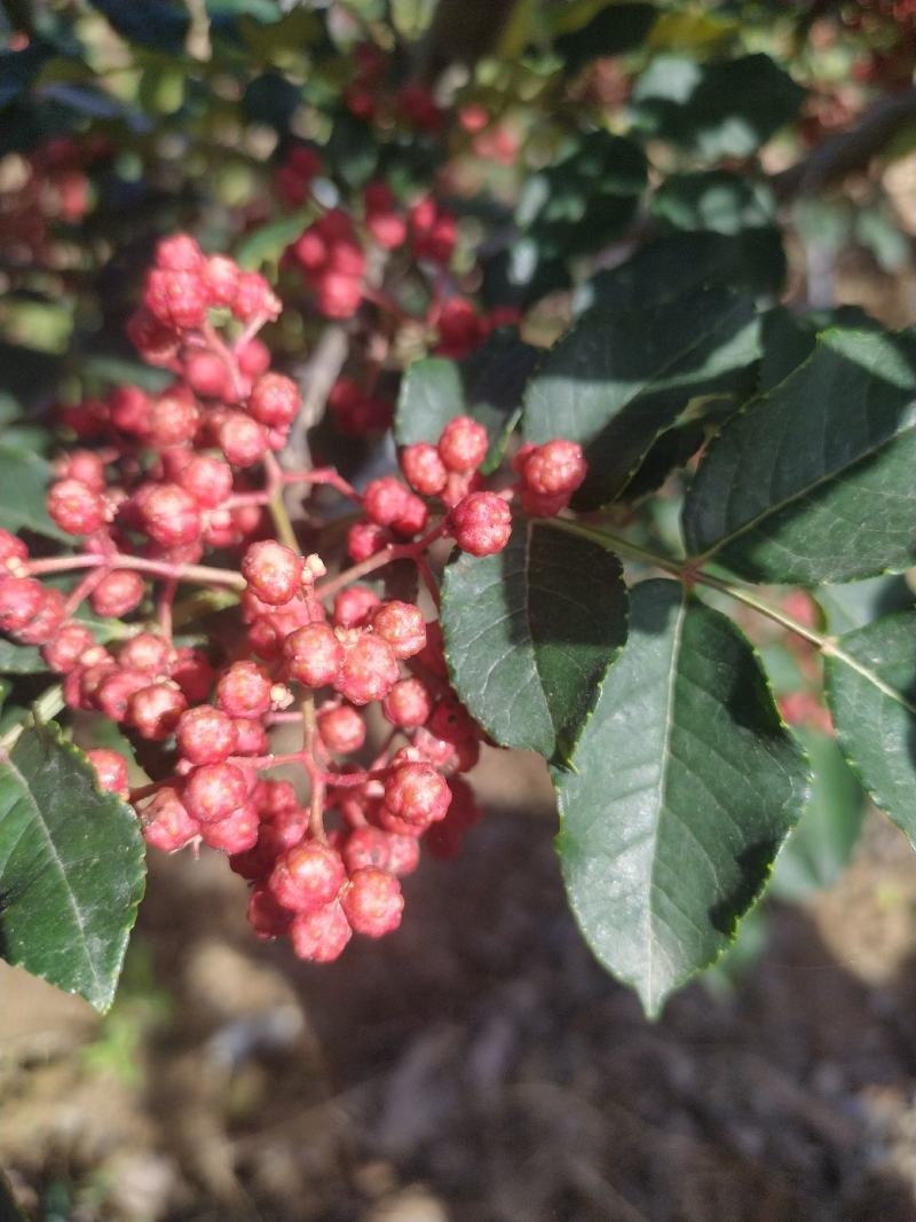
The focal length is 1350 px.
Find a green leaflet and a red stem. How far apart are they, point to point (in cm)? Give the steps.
Green leaflet: pixel (674, 794), depth ~ 11.8 cm
Red stem: pixel (139, 567), depth ~ 12.4 cm
Gap in the image plane ~ 5.2 cm
Depth gap = 12.4 - 11.8 = 0.6 cm
Straight-line distance = sqrt(gap in the image plane**2 + depth gap**2) = sqrt(5.2**2 + 0.6**2) = 5.2 cm
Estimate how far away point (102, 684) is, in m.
0.121
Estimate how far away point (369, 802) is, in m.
0.129
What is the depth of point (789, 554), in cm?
12.1
